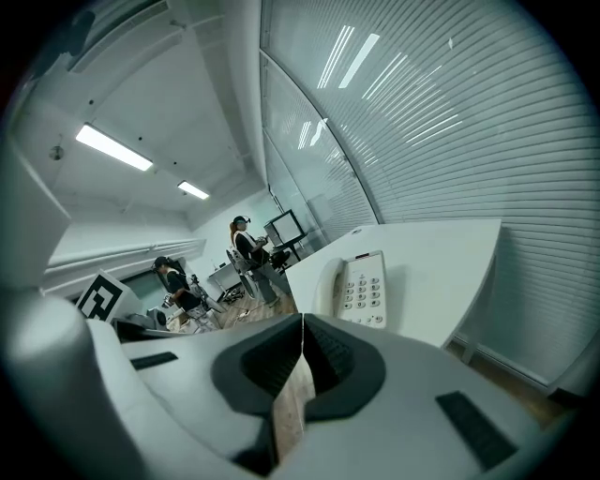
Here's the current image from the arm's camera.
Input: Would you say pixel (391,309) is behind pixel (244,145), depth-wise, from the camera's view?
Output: No
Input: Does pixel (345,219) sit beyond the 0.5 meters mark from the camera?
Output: Yes
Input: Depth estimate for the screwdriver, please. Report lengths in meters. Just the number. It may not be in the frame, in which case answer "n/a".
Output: n/a
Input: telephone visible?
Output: Yes
